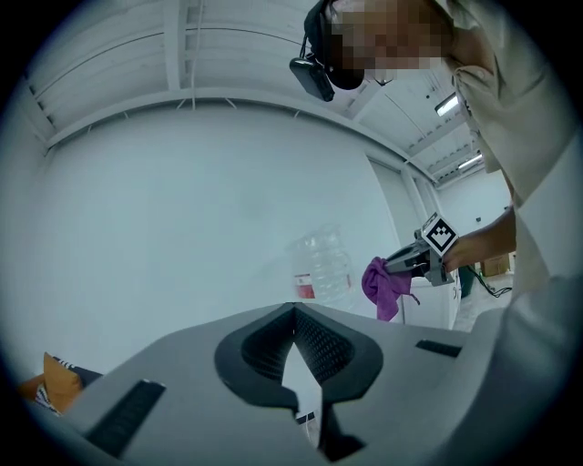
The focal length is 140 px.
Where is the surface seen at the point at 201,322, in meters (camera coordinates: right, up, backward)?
(-0.491, -0.494, -0.593)

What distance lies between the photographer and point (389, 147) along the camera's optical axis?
188.7 centimetres

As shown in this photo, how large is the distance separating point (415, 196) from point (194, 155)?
357.3cm

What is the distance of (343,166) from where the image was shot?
1.312 meters

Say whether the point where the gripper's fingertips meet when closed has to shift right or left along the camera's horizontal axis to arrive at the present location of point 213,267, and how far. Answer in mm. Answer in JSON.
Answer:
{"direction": "left", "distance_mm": 441}

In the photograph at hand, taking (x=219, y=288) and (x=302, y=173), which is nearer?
(x=219, y=288)

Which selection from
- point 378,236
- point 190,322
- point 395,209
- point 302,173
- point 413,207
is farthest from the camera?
point 413,207

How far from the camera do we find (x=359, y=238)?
1.169m

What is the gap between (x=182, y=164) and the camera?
0.712m

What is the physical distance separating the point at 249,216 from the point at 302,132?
103.8cm

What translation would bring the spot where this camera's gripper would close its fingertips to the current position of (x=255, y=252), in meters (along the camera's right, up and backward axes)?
(-0.224, -0.066, -0.690)

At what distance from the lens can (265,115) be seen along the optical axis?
1062mm

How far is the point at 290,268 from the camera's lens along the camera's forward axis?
2.829ft

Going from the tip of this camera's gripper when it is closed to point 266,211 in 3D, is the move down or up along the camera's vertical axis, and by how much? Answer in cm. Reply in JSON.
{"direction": "up", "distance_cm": 19.1}

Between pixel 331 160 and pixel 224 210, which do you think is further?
pixel 331 160

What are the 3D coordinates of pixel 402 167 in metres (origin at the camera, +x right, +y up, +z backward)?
(2.362, 1.389, -2.314)

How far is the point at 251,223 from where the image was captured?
829mm

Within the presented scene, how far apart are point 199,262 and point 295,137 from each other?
127.4cm

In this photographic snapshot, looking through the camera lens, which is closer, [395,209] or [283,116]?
[283,116]

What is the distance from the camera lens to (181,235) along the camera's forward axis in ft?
2.145

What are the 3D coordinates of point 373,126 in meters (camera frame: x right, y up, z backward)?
(1.326, 1.730, -1.720)

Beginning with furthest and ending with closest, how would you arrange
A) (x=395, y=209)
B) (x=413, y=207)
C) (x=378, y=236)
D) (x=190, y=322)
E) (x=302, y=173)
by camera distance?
(x=413, y=207)
(x=395, y=209)
(x=378, y=236)
(x=302, y=173)
(x=190, y=322)

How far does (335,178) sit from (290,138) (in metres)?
0.560

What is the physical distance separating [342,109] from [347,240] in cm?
168.0

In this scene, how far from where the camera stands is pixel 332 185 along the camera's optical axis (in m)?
1.171

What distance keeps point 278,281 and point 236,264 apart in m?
0.272

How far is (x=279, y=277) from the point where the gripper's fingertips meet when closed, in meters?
0.752
